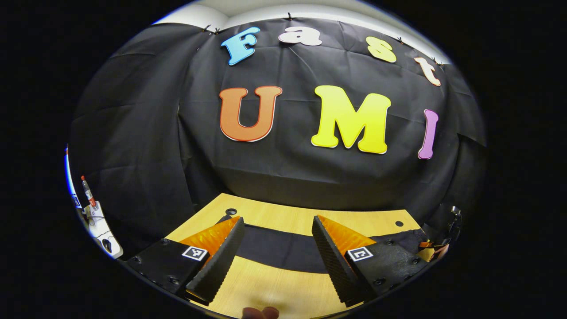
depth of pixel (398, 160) Around 0.488 m.
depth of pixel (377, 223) Around 0.501 m.
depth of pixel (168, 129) Around 0.568 m.
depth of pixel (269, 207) Around 0.646 m.
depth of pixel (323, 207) Around 0.651 m.
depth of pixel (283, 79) Around 0.514 m.
